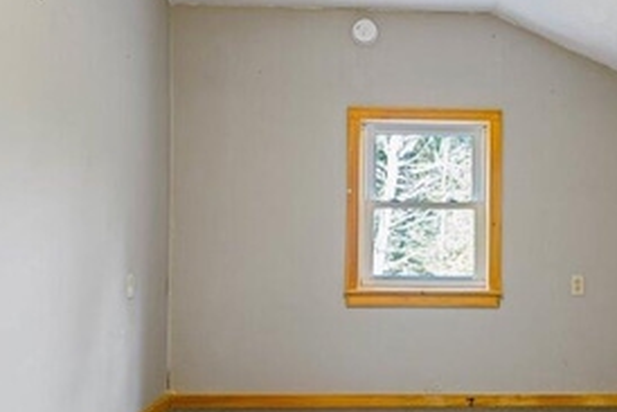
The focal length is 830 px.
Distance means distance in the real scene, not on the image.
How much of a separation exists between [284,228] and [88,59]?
5.74ft

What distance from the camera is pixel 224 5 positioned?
5.28 m

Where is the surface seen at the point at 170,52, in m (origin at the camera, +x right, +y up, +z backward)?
(-0.84, 0.95, -5.30)

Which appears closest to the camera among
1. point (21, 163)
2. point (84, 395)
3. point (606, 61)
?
point (21, 163)

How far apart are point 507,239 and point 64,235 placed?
2723mm

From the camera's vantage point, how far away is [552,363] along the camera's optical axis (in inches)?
198

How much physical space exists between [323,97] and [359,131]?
0.31 meters

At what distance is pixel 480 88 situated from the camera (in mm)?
5155

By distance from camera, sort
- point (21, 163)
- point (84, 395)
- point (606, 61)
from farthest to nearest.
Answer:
1. point (606, 61)
2. point (84, 395)
3. point (21, 163)

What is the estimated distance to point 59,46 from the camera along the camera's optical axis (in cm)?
355

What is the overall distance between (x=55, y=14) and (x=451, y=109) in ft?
8.30

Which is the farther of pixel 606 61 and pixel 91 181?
pixel 606 61

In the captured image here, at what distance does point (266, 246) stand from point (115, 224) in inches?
47.0

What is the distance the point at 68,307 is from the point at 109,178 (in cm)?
76

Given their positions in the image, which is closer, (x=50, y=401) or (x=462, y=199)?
(x=50, y=401)

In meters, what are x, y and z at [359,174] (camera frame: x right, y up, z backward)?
(0.33, 0.20, -5.18)

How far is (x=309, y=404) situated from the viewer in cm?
512

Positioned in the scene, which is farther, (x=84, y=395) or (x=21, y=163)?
(x=84, y=395)

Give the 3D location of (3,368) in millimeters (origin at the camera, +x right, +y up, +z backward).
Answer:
(-1055, -571, -3015)

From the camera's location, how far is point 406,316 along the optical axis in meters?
5.11

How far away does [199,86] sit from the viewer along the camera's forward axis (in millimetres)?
5294

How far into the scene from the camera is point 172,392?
5.18m

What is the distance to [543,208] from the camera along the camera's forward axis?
508 cm
